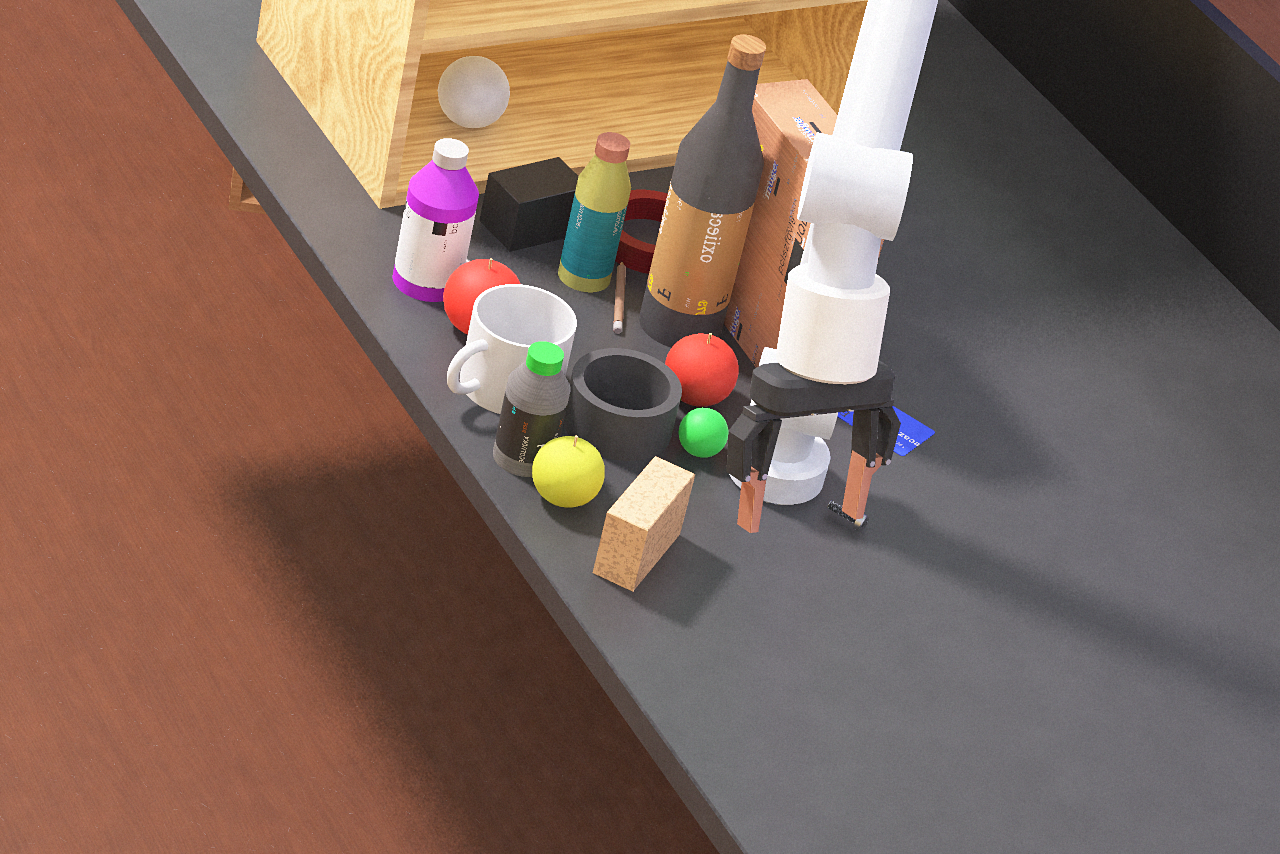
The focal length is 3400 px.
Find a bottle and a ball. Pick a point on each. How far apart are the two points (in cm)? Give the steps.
Bottle: pixel (436, 223), depth ~ 298.5 cm
Ball: pixel (703, 432), depth ~ 290.5 cm
Offset across the image ~ 29.6 cm
Depth offset = 298.5 - 290.5 = 8.0 cm
Total distance = sqrt(offset across the image**2 + depth offset**2) = sqrt(29.6**2 + 8.0**2) = 30.7 cm
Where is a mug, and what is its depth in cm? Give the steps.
Pixel: (507, 339)
Opposite edges: (491, 410), (539, 289)
Size in pixels = sqrt((539 - 491)**2 + (410 - 289)**2) = 130 px
Actual size ~ 11.7 cm
Depth = focal length * actual size / size in pixels = 3400 * 11.7 / 130 = 306.0 cm
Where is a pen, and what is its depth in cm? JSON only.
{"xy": [619, 299], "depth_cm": 308.0}
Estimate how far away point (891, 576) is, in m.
2.855
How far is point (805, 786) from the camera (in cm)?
263.2
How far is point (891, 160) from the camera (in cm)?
243.0
